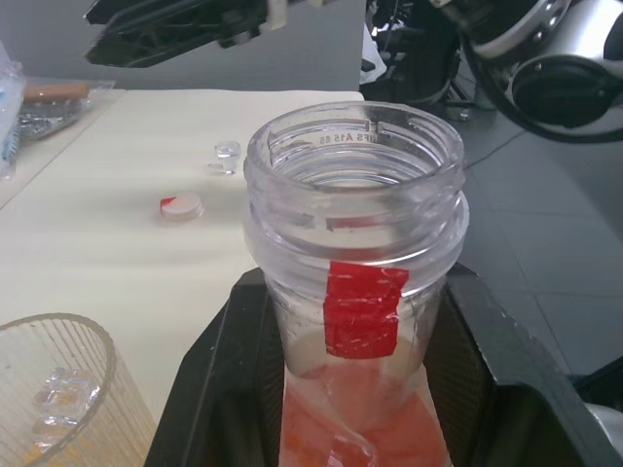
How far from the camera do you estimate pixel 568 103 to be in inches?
9.69

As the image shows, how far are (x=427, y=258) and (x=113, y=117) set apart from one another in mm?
584

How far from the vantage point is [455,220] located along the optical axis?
62mm

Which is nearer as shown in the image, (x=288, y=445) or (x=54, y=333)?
(x=288, y=445)

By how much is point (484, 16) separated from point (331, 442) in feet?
0.864

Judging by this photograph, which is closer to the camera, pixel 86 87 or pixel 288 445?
pixel 288 445

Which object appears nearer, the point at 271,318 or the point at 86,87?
the point at 271,318

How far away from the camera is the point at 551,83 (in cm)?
24.5

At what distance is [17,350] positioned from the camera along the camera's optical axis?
0.508 ft

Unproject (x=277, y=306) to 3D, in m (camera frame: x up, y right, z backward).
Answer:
(-0.013, -0.006, -0.070)

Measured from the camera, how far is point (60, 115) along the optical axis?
49.5 cm

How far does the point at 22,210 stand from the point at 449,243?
424mm

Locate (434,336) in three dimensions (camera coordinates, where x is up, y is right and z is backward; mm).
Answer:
(-20, 23, -74)

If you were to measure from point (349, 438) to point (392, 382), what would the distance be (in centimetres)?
1.8

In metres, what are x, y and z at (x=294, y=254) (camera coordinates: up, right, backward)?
(-0.003, -0.003, -0.060)

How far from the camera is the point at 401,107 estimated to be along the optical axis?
2.82 inches

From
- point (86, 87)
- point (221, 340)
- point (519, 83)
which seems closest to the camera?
point (221, 340)

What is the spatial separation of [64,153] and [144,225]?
20.0 centimetres

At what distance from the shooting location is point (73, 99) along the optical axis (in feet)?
1.738

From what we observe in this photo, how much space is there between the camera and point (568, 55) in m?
0.233

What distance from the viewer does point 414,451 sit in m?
0.083

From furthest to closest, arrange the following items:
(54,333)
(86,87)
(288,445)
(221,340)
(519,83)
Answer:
(86,87) → (519,83) → (54,333) → (288,445) → (221,340)
